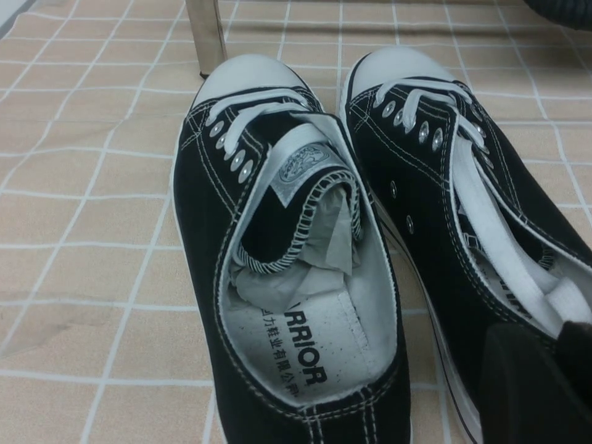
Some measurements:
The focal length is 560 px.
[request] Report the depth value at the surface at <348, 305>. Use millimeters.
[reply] Approximately 238 millimeters
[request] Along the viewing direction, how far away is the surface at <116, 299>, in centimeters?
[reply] Approximately 27.6 centimeters
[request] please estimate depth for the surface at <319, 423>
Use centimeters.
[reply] Approximately 14.3 centimeters
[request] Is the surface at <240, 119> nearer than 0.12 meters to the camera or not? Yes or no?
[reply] No
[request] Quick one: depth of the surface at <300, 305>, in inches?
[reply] Approximately 9.4 inches
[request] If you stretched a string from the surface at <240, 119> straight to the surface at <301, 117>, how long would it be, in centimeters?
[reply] Approximately 3.2 centimeters
